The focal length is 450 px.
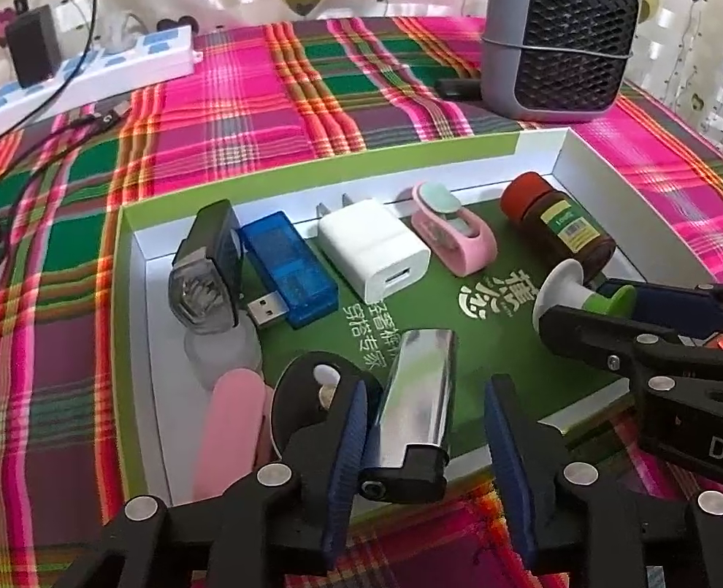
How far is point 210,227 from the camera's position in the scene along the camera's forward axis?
0.530 ft

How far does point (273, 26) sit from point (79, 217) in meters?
0.309

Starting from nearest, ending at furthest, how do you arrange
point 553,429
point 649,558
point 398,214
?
point 649,558, point 553,429, point 398,214

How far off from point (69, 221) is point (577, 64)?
13.12 inches

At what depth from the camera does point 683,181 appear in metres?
0.264

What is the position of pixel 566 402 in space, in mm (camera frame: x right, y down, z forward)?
(79, 43, 160)

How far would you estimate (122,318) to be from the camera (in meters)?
0.148

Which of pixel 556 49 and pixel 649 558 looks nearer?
pixel 649 558

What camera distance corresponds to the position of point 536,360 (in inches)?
6.77

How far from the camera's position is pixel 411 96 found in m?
0.304

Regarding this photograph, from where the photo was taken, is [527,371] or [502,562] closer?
[502,562]

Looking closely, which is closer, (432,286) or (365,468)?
(365,468)

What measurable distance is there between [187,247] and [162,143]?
0.155m

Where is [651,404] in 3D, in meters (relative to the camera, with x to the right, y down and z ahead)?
(0.065, 0.026, 0.085)

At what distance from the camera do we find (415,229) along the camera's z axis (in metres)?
0.212

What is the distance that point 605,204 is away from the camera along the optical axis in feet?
0.703

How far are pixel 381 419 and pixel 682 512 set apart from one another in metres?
0.081

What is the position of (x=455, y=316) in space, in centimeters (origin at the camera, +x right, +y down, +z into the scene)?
(3.9, 1.0, 18.4)

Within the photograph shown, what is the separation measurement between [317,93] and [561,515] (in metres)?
0.314

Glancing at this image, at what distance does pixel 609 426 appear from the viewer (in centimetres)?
15.3

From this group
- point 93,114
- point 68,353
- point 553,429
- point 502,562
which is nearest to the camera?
point 553,429

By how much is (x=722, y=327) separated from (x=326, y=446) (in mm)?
144

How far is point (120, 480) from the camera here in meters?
0.137
